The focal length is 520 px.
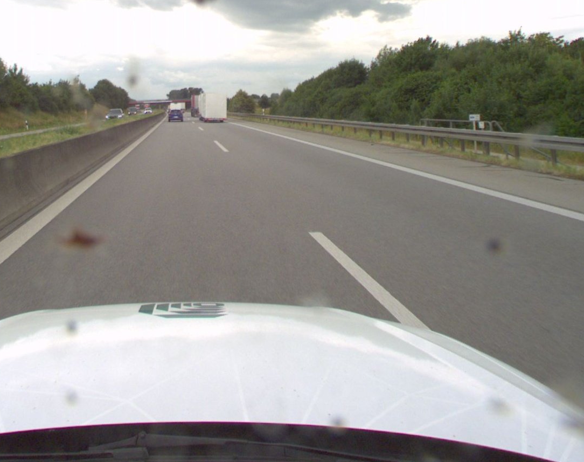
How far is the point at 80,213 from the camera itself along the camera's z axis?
23.8ft

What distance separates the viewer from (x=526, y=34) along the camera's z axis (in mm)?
58804

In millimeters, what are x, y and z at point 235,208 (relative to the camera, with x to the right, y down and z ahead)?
(-876, -314, 7911)

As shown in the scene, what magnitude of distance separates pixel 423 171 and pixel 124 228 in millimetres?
8020

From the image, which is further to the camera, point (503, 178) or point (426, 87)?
point (426, 87)

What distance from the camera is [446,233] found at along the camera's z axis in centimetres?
679

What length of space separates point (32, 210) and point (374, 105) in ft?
226

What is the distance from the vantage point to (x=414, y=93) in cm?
6211

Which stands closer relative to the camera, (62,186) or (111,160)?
(62,186)

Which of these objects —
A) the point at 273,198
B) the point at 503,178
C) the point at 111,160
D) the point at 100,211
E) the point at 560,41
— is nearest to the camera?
the point at 100,211

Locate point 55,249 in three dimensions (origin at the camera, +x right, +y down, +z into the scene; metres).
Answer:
(-2.56, 0.26, 5.47)

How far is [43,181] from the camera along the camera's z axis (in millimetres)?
8528

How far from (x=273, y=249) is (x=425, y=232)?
2.05m

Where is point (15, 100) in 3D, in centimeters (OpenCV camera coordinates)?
(-3761, -1656, 6399)

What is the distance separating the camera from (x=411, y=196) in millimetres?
9328

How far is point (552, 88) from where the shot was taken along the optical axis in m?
45.4

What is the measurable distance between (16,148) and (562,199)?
29.1ft

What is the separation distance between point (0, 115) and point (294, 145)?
49.4 m

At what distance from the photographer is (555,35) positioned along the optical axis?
5670cm

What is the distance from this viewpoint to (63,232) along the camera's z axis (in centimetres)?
613

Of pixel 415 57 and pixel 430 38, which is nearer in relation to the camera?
pixel 415 57

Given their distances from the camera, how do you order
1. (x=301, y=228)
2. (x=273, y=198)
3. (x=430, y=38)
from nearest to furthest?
(x=301, y=228) < (x=273, y=198) < (x=430, y=38)

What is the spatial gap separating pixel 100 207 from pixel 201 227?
2.07 meters
